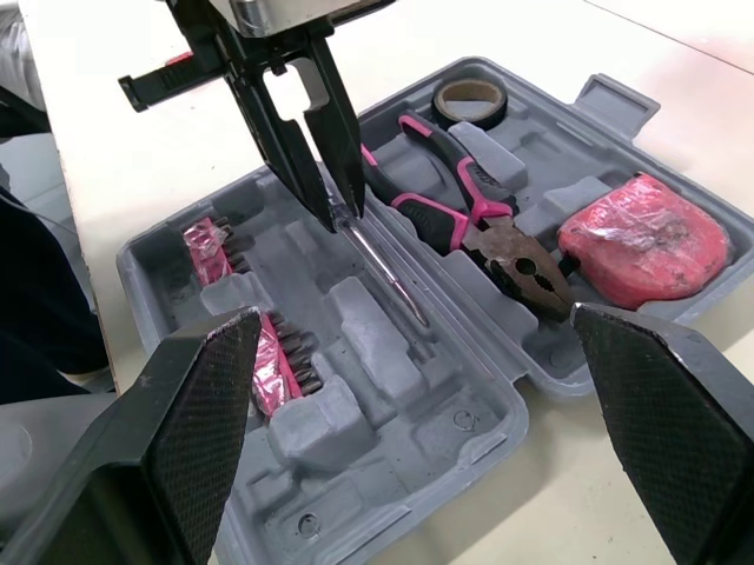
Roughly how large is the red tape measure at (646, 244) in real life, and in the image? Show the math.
True span ≈ 5.7 cm
Edge pixels: (602, 196), (693, 295)
Apparent span = √((693 - 602)² + (295 - 196)²) = 134 px
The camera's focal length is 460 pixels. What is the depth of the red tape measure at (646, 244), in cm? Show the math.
Depth = focal length · true span / apparent span = 460 · 5.7 / 134 = 19.6 cm
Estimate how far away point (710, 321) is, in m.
0.18
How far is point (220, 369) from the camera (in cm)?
7.8
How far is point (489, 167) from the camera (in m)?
0.23
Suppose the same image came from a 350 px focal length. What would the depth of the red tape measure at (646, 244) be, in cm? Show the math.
Depth = focal length · true span / apparent span = 350 · 5.7 / 134 = 14.9 cm
